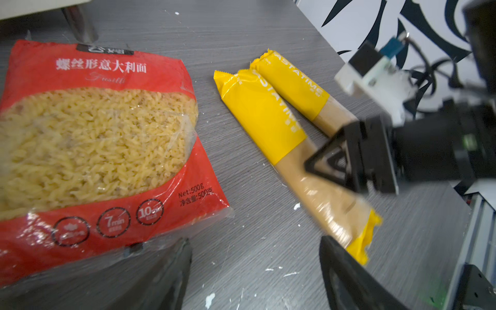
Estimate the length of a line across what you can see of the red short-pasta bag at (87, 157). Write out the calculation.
True size: about 19.5 cm
Edge pixels: (53, 43), (115, 248)
Size in pixels = sqrt((115 - 53)^2 + (248 - 43)^2) = 214 px
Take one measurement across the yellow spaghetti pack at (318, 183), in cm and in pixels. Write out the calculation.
True size: about 29.1 cm
Edge pixels: (228, 73), (368, 244)
Size in pixels = sqrt((368 - 228)^2 + (244 - 73)^2) = 221 px
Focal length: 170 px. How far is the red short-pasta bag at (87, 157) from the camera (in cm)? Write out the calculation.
Depth = focal length * true size / size in pixels = 170 * 19.5 / 214 = 15.5 cm
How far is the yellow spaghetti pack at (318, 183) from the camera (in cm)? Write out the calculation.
Depth = focal length * true size / size in pixels = 170 * 29.1 / 221 = 22.4 cm
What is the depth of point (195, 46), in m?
0.31
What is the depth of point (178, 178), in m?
0.17
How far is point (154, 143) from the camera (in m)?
0.17
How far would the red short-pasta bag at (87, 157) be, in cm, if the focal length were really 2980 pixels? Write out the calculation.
Depth = focal length * true size / size in pixels = 2980 * 19.5 / 214 = 271.5 cm
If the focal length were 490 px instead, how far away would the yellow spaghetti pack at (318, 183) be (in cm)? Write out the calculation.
Depth = focal length * true size / size in pixels = 490 * 29.1 / 221 = 64.5 cm
